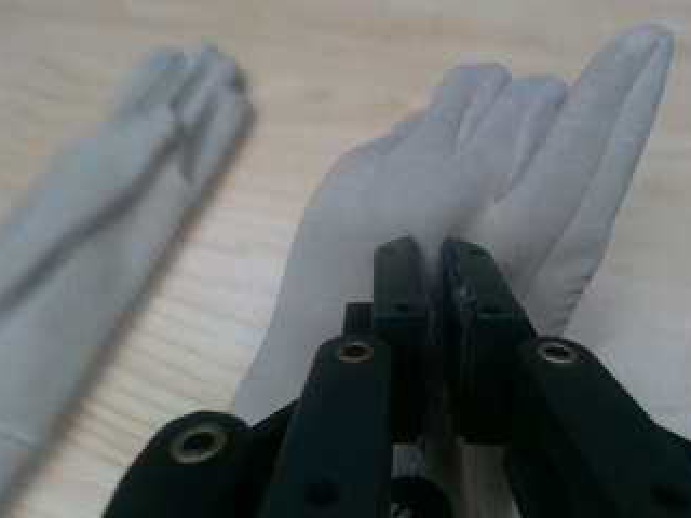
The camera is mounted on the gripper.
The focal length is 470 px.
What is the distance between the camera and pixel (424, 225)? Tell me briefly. Depth: 128 mm.
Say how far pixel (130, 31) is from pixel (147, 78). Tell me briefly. roughly 85 mm
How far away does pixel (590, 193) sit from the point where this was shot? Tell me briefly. The camera is 122 mm from pixel (590, 193).
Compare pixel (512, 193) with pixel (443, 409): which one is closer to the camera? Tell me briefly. I'd say pixel (443, 409).
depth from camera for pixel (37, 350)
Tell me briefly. Looks like 177 mm.
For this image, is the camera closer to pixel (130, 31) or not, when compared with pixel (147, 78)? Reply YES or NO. NO
